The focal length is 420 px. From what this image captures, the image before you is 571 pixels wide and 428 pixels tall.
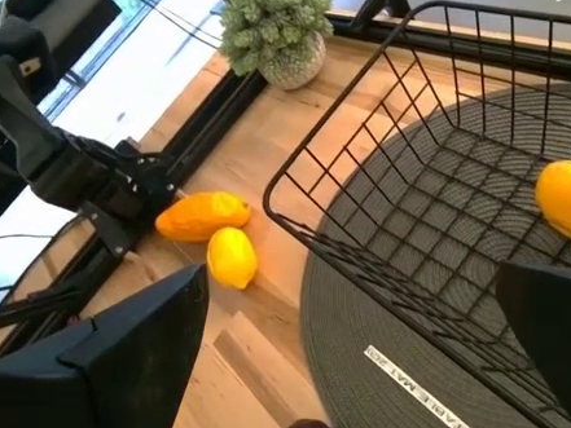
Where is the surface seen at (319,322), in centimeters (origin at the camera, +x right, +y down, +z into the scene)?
(3.2, 10.1, 39.2)

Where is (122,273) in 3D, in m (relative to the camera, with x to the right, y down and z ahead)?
(-0.218, 0.080, 0.584)

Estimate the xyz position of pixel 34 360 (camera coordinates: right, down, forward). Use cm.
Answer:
(-3.6, 2.1, 6.4)

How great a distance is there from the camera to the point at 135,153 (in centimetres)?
65.7

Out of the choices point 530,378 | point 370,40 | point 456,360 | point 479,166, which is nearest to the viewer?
point 456,360

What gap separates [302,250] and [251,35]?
0.257 m

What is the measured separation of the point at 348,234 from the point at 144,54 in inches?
129.76

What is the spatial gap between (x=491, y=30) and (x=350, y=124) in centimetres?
18.6

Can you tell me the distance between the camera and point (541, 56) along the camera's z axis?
1.260ft

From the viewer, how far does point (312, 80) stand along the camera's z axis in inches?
22.41

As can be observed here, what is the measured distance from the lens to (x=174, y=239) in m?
0.521

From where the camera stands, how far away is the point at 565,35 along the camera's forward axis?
395 mm

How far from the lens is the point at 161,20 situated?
10.831 ft

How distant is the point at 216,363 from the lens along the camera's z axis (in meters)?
0.432

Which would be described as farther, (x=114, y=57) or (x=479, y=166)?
(x=114, y=57)

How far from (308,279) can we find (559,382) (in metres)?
0.341

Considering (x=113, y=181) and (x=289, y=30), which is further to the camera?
(x=113, y=181)

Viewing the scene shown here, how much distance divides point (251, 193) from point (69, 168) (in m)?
0.206

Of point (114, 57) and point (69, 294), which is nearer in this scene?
point (69, 294)

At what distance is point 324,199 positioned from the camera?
1.505 feet

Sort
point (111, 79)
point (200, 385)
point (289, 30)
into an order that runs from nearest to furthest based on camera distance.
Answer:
1. point (200, 385)
2. point (289, 30)
3. point (111, 79)

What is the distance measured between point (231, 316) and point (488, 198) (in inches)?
11.09

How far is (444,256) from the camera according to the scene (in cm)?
35.6
